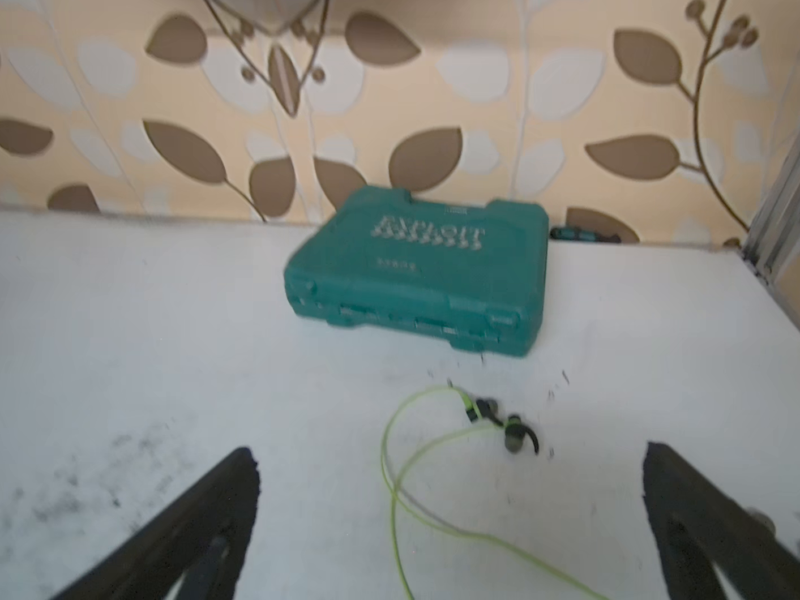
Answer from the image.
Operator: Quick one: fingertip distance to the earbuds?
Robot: From the fingertips, the distance to the earbuds comes to 21.1 cm.
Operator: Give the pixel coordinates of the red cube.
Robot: I can't tell, because I don't see any red cube.
